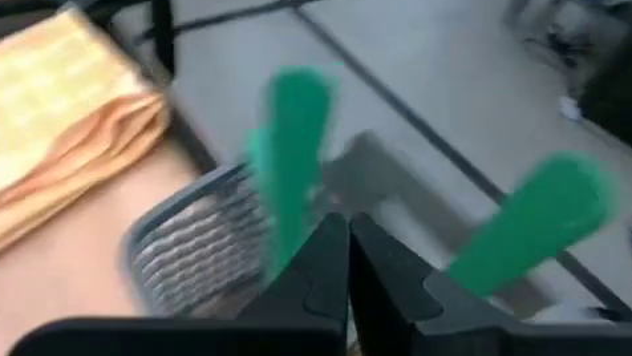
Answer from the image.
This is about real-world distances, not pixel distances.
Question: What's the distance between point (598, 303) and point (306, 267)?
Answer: roughly 158cm

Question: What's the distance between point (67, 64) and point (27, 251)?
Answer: roughly 18cm

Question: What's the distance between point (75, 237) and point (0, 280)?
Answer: roughly 5cm

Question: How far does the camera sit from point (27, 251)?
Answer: roughly 30cm

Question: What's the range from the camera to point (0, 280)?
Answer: roughly 29cm

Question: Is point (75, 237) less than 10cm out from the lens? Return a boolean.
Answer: false

